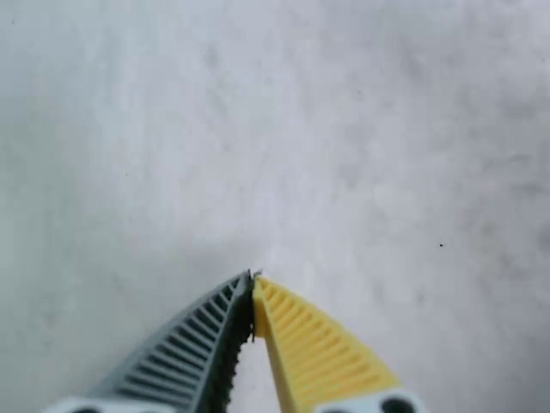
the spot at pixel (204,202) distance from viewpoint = 0.150 meters
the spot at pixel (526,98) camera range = 0.159 meters
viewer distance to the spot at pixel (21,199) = 0.152 meters
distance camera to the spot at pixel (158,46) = 0.165 meters
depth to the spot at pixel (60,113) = 0.159 meters
